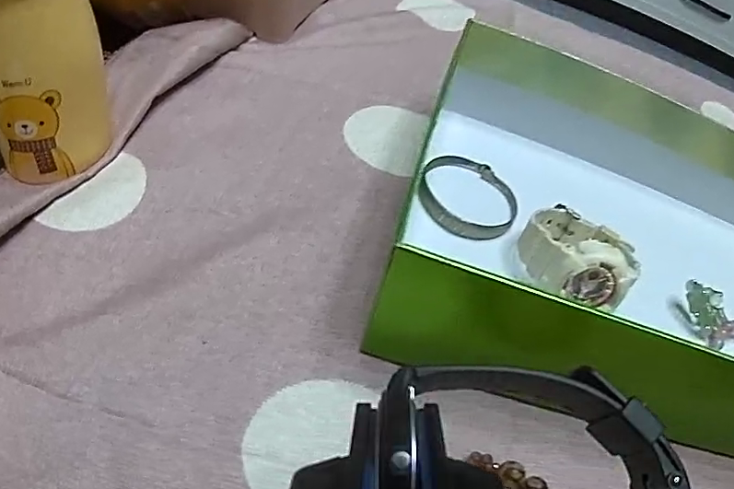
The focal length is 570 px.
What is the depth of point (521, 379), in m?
0.13
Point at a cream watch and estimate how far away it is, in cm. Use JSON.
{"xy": [578, 254], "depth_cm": 26.3}
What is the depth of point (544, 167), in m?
0.36
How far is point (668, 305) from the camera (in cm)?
31.2
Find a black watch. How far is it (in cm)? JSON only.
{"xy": [615, 420], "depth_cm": 12.2}
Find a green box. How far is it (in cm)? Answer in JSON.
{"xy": [578, 337], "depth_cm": 20.7}
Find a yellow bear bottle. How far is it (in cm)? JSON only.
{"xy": [40, 61], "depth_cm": 21.7}
